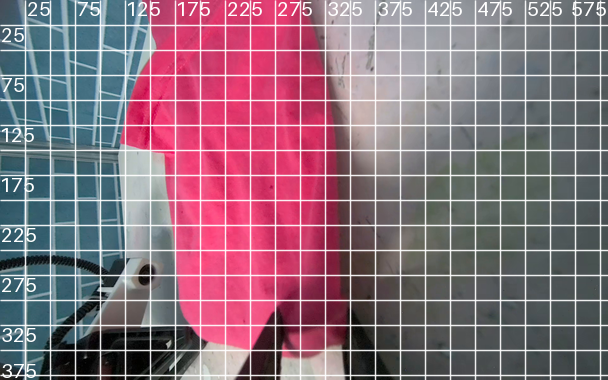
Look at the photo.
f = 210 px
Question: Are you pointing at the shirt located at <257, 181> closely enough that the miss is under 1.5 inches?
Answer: No.

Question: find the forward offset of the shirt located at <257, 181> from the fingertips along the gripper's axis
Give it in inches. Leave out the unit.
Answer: 1.6

